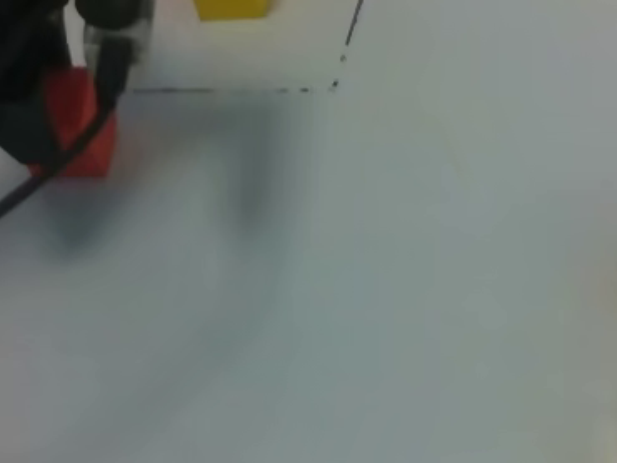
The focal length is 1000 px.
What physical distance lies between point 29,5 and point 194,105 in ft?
0.55

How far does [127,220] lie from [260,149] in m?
0.08

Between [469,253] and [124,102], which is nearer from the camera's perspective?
[469,253]

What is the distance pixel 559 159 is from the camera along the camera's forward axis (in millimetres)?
486

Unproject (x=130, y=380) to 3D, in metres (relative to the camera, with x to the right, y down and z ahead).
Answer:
(-0.079, 0.066, 0.445)

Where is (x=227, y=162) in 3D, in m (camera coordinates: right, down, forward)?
(-0.042, -0.036, 0.528)

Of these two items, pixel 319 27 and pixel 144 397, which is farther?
pixel 319 27

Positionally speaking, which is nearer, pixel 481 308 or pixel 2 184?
pixel 481 308

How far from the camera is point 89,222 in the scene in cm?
51.7

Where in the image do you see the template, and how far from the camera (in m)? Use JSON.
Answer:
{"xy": [307, 9], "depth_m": 0.602}

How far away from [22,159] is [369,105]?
0.593 ft

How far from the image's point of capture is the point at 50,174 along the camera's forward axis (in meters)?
0.46

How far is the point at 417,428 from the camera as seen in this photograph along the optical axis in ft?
1.32

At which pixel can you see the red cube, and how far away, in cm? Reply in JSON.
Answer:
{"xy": [75, 125], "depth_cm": 46.6}

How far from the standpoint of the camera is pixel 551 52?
53.8cm

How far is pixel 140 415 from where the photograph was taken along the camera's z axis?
16.96 inches

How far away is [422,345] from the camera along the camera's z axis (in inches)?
16.87

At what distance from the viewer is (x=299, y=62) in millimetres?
571

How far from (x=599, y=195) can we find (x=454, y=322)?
0.317 feet
